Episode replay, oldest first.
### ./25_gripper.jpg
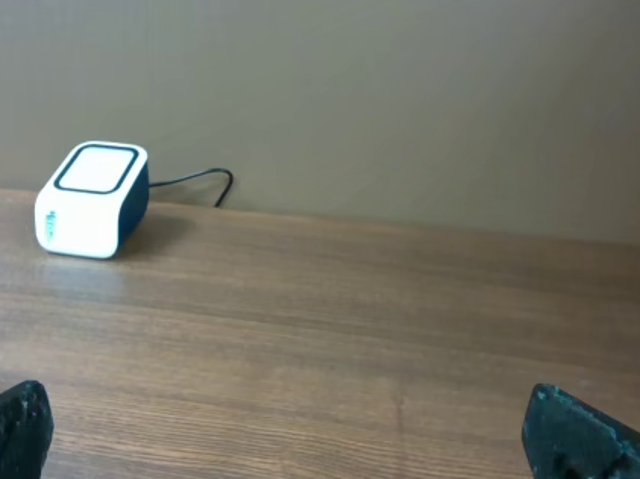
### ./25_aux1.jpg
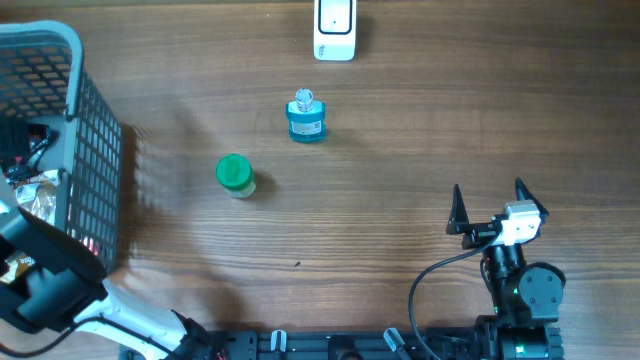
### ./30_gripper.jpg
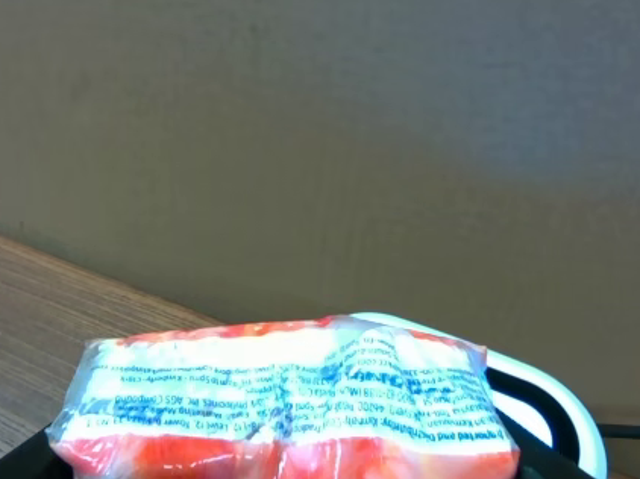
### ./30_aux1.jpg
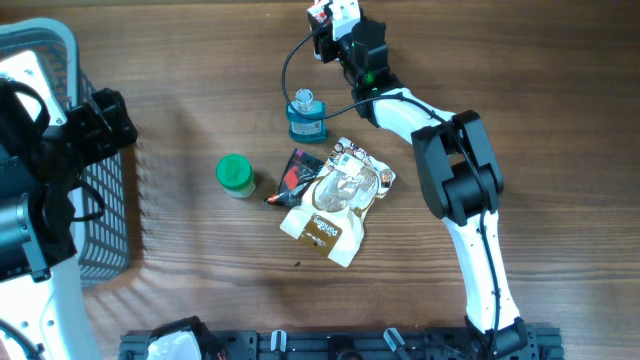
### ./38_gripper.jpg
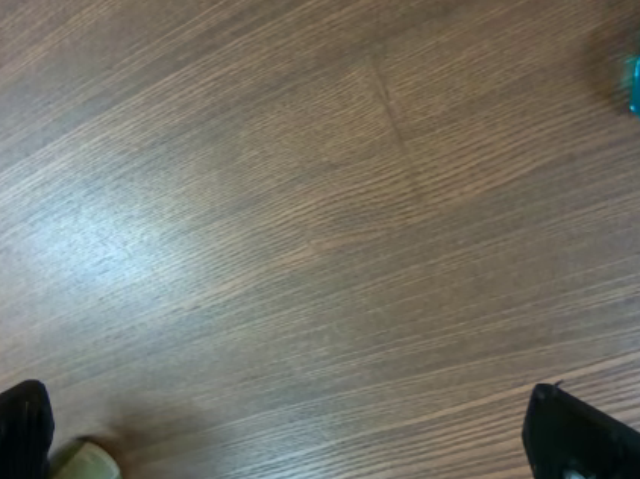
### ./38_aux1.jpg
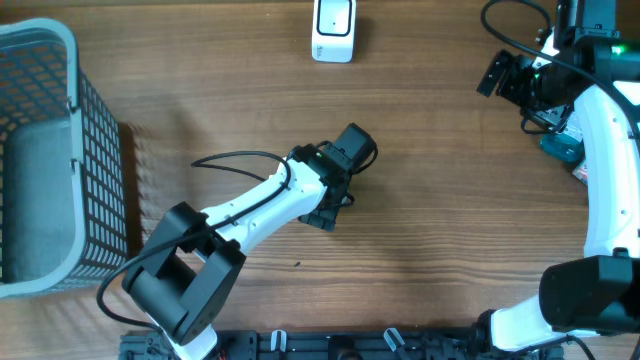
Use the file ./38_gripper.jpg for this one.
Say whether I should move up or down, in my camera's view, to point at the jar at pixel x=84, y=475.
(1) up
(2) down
2
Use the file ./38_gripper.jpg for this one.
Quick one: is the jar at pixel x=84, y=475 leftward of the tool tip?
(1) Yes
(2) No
1
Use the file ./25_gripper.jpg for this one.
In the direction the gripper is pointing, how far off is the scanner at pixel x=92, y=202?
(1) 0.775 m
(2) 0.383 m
2
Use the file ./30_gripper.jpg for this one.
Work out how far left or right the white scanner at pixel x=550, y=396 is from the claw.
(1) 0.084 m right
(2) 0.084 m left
1
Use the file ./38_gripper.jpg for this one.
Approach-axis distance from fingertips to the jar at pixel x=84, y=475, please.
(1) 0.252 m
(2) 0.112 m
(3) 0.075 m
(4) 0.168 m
4
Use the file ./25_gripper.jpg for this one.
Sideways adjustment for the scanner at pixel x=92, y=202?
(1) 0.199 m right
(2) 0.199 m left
2
